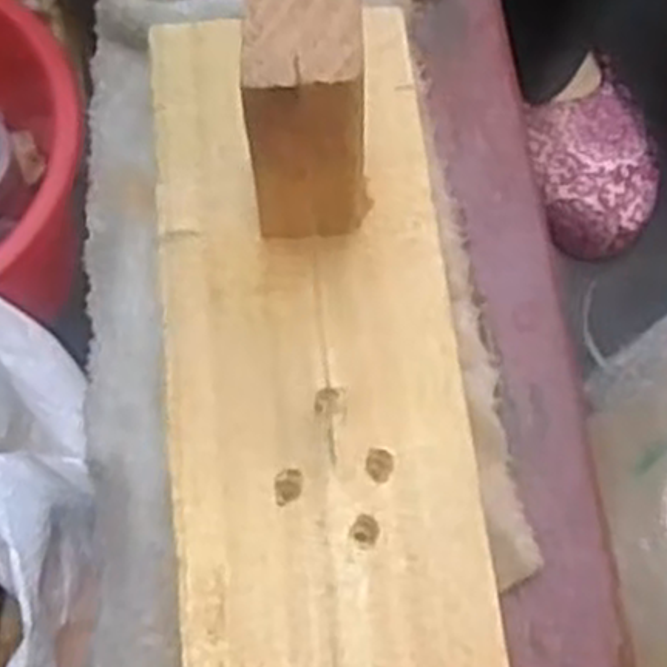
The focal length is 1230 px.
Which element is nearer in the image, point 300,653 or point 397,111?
point 300,653

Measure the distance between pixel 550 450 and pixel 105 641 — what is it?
0.399 ft

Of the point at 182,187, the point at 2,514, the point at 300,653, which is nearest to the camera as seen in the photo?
the point at 300,653

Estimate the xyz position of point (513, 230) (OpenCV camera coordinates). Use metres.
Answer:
(0.050, -0.029, 0.345)

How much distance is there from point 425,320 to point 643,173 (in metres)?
0.53

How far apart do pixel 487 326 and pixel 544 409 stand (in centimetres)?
2.7

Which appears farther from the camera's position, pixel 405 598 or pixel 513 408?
pixel 513 408

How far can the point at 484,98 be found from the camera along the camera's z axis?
36.3cm

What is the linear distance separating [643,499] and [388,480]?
0.17 m

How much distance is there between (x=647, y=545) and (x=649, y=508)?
12 mm

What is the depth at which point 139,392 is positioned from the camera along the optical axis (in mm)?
319

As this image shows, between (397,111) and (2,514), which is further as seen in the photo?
(2,514)

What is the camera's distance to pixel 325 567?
0.28 m

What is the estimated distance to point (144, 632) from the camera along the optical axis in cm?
30.3

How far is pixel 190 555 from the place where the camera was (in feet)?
0.93

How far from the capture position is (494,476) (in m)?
0.32

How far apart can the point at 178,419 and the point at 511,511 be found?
0.09 metres

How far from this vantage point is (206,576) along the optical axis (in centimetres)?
28.3

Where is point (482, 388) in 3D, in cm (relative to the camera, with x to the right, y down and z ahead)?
(3.8, 1.4, 32.3)

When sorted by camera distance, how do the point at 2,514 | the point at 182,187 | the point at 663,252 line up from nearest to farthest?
the point at 182,187 → the point at 2,514 → the point at 663,252

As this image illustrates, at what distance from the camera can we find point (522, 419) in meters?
0.33

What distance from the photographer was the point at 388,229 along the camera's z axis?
31.6cm

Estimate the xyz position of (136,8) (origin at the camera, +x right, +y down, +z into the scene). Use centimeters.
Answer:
(-5.8, -9.5, 35.2)
